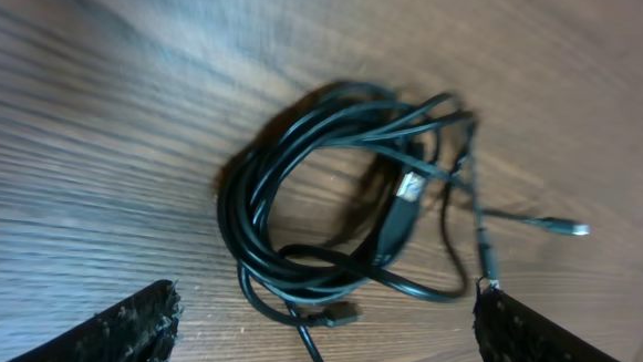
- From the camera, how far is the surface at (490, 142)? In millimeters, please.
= 243
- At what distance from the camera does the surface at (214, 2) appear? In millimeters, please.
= 135
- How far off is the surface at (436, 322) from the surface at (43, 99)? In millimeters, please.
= 279
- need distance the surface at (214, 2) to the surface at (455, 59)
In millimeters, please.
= 136
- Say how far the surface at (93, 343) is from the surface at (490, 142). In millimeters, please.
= 244
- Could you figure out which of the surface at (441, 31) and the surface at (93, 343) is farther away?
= surface at (441, 31)
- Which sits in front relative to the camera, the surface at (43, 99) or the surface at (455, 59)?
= surface at (43, 99)
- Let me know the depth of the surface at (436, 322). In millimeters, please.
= 280
